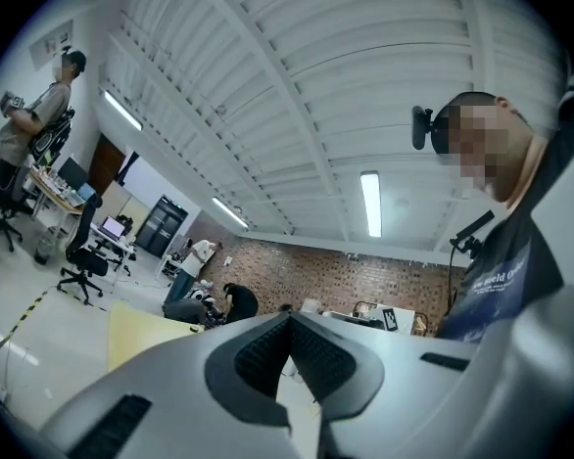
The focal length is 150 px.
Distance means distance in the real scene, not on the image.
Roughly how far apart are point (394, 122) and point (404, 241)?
2.081m

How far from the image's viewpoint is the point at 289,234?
3770mm

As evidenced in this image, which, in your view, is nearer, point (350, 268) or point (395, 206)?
point (395, 206)

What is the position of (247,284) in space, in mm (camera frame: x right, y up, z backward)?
(-1009, -1389, -3538)

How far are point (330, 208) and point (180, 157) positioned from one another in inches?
137.56

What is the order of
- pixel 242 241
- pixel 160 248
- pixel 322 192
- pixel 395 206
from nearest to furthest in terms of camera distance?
pixel 395 206 < pixel 322 192 < pixel 242 241 < pixel 160 248

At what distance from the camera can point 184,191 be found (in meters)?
3.484

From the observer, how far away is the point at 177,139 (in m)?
2.359

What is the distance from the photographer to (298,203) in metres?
2.859

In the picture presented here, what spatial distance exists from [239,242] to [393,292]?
4.302 metres

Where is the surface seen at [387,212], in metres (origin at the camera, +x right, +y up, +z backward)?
(1.571, 0.277, -2.067)

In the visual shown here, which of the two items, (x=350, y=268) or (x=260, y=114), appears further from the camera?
(x=350, y=268)

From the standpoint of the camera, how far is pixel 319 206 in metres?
2.671

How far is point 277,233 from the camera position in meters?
4.068

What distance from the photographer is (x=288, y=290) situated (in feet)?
9.591

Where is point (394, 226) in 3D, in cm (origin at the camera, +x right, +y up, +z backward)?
(184.8, 6.9, -223.7)

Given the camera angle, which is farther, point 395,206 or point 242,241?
point 242,241

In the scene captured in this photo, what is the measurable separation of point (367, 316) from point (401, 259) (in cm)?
265.7

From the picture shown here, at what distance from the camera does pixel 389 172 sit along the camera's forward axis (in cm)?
154.1

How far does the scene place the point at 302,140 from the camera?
1.687 metres

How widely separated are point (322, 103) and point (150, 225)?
9055 millimetres

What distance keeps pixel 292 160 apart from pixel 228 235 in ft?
13.455

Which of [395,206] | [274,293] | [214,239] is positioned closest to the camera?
[395,206]
